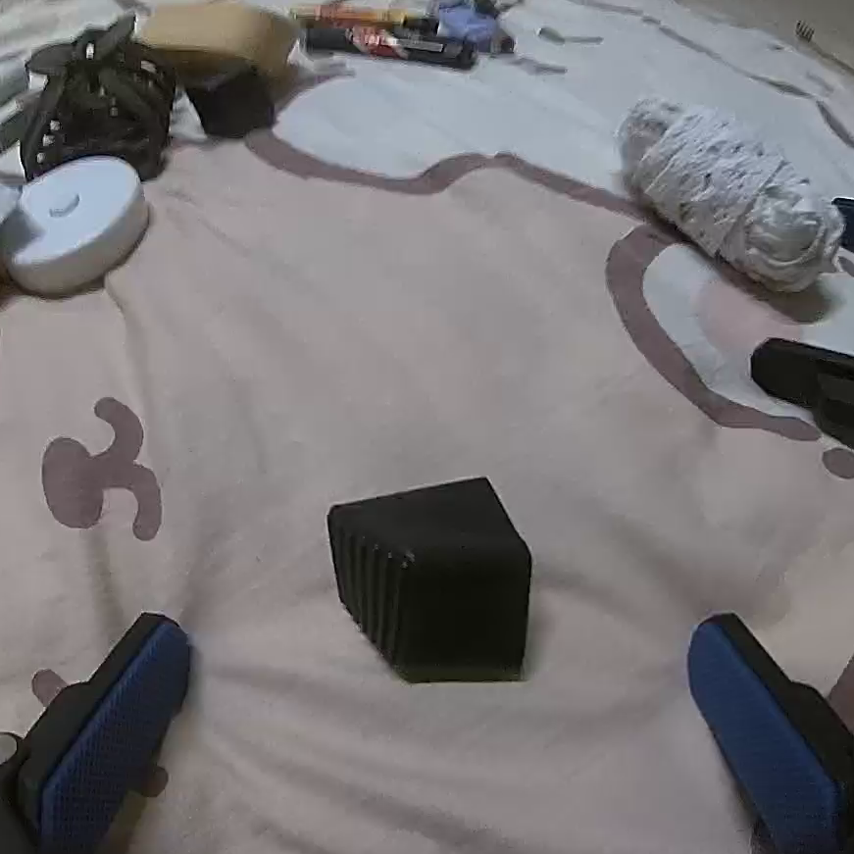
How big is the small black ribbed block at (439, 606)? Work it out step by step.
Actual span: about 3.3 cm
Opposite edges: (420, 489), (452, 680)
Apparent span = sqrt((452 - 420)^2 + (680 - 489)^2) = 194 px
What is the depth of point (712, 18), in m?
0.334
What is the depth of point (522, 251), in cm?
15.9
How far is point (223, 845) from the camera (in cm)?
7.8
